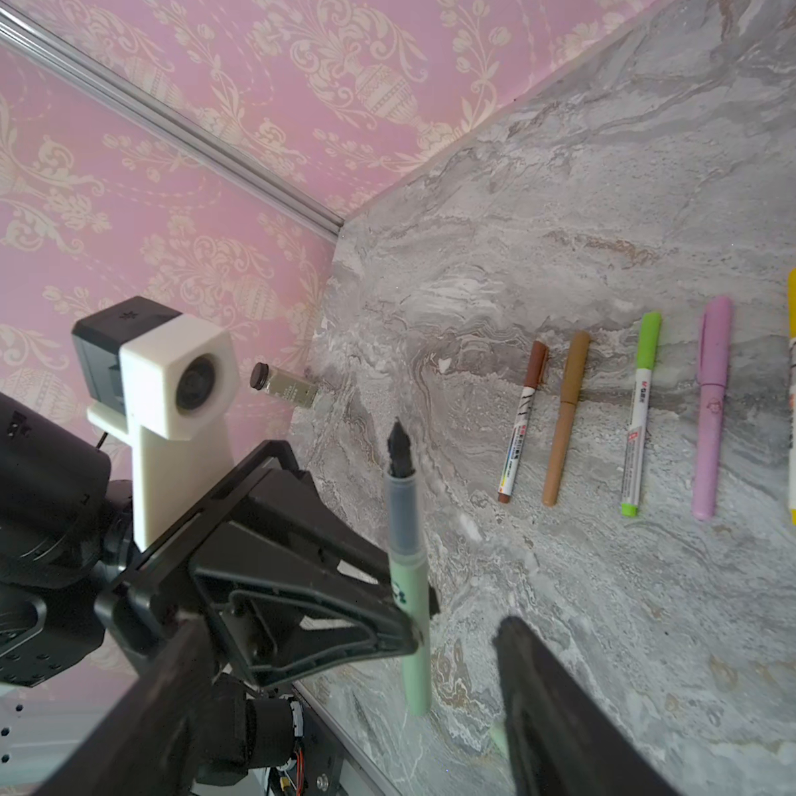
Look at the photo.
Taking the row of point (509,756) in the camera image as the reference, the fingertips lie above it.
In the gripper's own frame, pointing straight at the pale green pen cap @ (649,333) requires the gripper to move down.
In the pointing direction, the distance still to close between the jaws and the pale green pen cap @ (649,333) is 9.8 in.
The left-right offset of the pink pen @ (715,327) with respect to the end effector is 9.6 in to the right.
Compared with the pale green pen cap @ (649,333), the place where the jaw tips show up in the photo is lower.
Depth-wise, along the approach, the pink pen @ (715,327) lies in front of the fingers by 8.5 in.
